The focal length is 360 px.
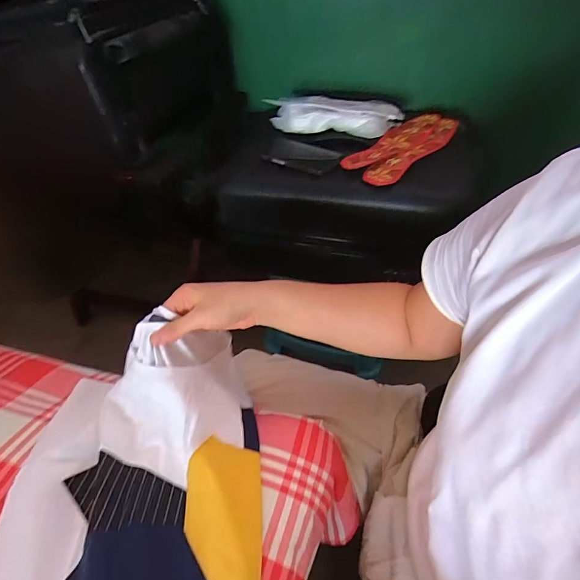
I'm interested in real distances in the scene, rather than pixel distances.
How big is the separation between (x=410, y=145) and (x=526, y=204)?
1.530ft

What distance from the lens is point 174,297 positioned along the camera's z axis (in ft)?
1.32

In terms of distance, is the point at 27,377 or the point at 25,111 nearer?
the point at 27,377

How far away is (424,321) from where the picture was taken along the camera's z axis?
16.44 inches

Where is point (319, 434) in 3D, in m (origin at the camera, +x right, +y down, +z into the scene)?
(0.035, 0.173, 0.426)

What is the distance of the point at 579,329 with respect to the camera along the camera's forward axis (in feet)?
0.66

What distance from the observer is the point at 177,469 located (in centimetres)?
35.5

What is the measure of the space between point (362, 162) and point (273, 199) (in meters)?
0.17

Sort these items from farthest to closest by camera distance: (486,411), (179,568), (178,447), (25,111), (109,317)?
(109,317), (25,111), (178,447), (179,568), (486,411)

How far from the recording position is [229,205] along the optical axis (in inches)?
26.20

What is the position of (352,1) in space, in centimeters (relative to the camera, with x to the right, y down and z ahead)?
(13.0, -60.3, 74.7)

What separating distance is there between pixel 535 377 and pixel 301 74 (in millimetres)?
1007

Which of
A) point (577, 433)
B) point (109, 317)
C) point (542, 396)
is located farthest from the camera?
point (109, 317)

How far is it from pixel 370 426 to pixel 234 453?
202mm

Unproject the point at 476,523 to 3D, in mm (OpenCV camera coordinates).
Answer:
(133, 166, 254)

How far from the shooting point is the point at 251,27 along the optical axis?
80.3 centimetres

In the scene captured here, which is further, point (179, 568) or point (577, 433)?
point (179, 568)

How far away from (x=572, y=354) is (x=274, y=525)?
29.5 centimetres

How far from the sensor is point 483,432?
251mm

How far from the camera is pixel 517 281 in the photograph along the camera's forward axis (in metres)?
0.23

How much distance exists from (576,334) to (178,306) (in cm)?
35.3

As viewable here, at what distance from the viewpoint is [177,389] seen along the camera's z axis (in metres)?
0.38
